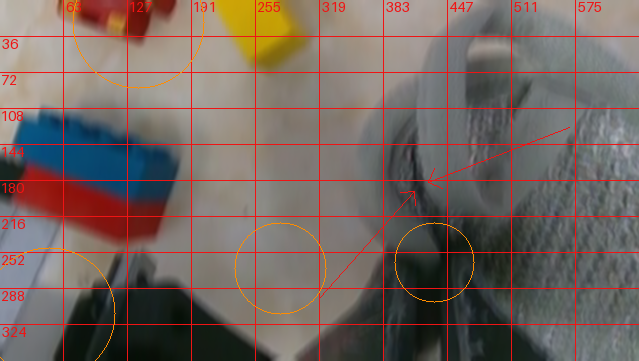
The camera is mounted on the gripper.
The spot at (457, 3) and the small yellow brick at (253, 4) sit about 3.6 inches from each other.
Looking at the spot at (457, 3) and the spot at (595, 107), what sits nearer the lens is the spot at (595, 107).
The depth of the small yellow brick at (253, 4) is 13.2 inches.
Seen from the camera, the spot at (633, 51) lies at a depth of 12.2 inches.
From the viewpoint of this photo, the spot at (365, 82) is 13.6 inches away.
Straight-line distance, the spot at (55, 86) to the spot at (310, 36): 5.1 inches.
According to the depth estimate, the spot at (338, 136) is 13.7 inches from the camera.
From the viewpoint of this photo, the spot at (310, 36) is 13.9 inches away.
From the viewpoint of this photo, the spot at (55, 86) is 15.4 inches away.
